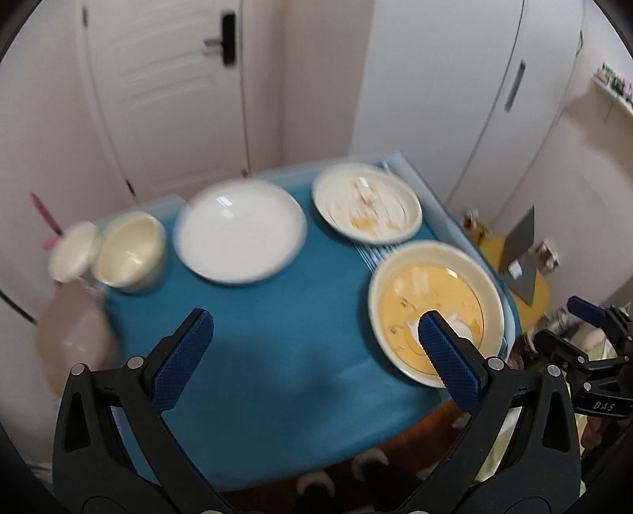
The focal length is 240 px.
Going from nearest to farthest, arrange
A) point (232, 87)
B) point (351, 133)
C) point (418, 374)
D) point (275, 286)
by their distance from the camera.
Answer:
point (418, 374) → point (275, 286) → point (351, 133) → point (232, 87)

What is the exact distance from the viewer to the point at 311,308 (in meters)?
0.33

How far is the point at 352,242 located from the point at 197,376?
315 mm

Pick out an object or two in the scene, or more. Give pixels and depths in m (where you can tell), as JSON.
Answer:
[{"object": "plain glossy white plate", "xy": [239, 235], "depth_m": 0.378}, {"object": "smaller white bowl", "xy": [72, 250]}, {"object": "cream printed plate", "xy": [366, 207], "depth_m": 0.426}, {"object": "teal-clothed table", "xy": [276, 356], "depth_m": 0.281}, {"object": "squarish pinkish-brown dish", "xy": [74, 336]}, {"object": "round cream bowl", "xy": [130, 250], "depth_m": 0.309}]

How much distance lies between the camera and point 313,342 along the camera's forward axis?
298 mm

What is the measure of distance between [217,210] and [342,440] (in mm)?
393

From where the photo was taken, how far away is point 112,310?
0.28 metres

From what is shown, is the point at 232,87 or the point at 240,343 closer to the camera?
the point at 240,343

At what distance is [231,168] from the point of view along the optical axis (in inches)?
47.22

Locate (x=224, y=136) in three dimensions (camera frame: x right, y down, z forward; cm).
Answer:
(-46.9, -60.6, 105.7)

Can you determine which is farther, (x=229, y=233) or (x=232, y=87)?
(x=232, y=87)

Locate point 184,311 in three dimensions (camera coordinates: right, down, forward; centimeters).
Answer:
(-19.0, 8.0, 30.5)

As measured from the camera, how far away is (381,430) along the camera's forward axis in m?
0.23

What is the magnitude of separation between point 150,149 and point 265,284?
120.5cm

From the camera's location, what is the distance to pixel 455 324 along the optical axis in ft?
1.00

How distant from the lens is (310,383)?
262 millimetres

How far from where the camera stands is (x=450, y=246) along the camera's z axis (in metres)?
0.35

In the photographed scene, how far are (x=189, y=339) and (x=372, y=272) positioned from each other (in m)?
0.32
